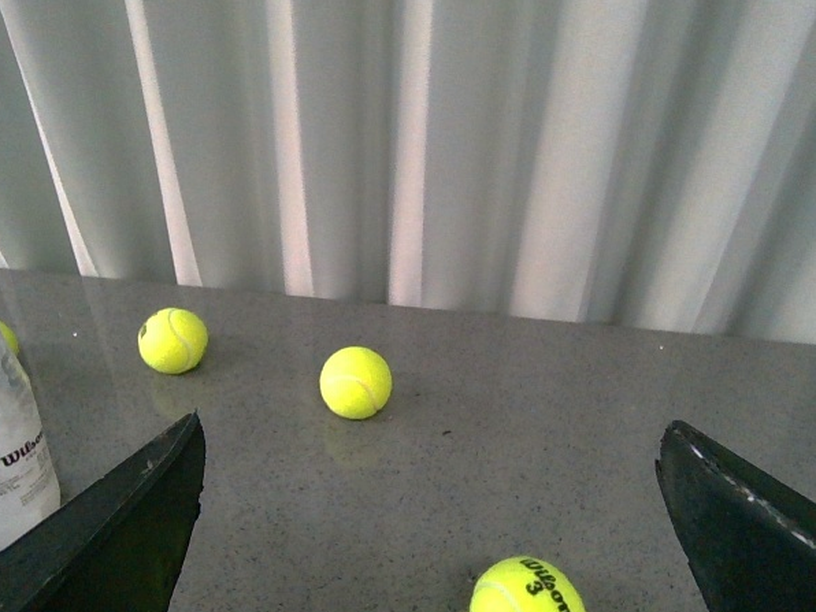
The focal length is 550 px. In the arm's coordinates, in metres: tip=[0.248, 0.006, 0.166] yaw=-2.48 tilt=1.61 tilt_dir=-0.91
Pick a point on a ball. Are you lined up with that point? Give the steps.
Ball: at (529, 600)
Spot straight below the gripper: below the image
Error right in the image ≈ 0.070 m
Error up in the image ≈ 0.109 m
Image right, in the arm's axes = (cos(yaw), sin(yaw)) = (cos(-2.48), sin(-2.48)) = (-0.789, -0.614)
Image up, in the arm's axes = (-sin(yaw), cos(yaw)) = (0.614, -0.789)
Move = error right × image right + error up × image up = 0.070 × (-0.789, -0.614) + 0.109 × (0.614, -0.789) = (0.012, -0.129) m
Target = tip + move = (0.248, 0.006) + (0.012, -0.129) = (0.260, -0.123) m
Length of the move = √(0.012² + (-0.129)²) = 0.130 m
Lined up (within 0.02 m)? 0.130 ≥ 0.02, so no
